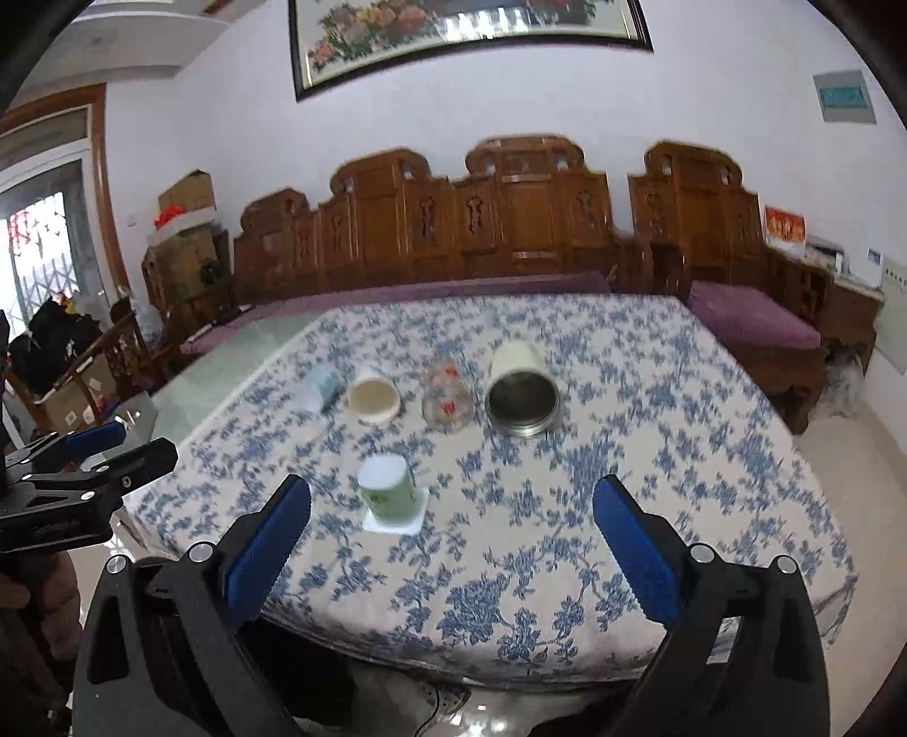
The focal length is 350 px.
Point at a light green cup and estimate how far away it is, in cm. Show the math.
Location: (385, 479)
Opposite edges: (360, 495), (413, 483)
Apparent size = √((413 - 360)² + (495 - 483)²) = 54 px
Actual size ≈ 5.1 cm
Distance = focal length × actual size / apparent size = 350 × 5.1 / 54 = 33.1 cm
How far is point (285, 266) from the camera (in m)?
1.753
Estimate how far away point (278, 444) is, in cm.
47.0
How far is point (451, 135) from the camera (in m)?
1.318
